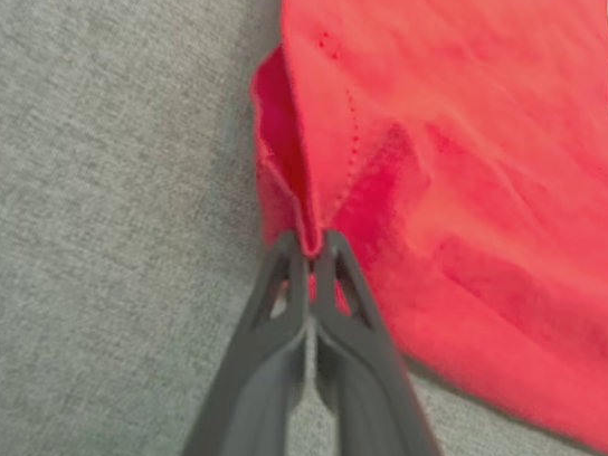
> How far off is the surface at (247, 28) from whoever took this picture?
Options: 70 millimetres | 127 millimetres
127 millimetres
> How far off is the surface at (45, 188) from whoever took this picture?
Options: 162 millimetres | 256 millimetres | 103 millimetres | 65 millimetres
103 millimetres
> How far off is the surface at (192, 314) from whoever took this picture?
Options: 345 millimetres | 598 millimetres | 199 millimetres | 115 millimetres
115 millimetres
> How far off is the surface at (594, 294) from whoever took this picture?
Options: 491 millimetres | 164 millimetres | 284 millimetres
164 millimetres
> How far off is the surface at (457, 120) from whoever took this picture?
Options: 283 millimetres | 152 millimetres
152 millimetres
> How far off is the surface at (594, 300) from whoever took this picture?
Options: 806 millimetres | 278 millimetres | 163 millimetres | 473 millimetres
163 millimetres
